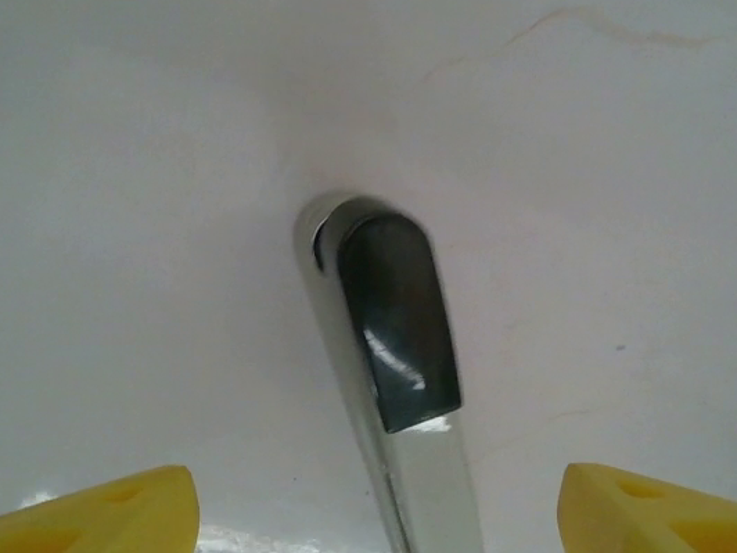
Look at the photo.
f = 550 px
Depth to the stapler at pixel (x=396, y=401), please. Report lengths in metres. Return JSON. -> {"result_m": 0.156}
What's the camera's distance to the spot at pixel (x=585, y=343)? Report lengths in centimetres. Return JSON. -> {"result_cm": 23.2}
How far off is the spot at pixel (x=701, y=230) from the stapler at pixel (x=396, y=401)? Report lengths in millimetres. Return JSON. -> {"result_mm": 174}
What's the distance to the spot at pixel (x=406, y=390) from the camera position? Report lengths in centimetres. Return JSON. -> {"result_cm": 15.6}
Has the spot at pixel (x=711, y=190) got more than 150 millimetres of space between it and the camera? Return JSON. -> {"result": true}
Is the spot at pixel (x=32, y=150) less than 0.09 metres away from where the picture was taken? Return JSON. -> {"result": false}
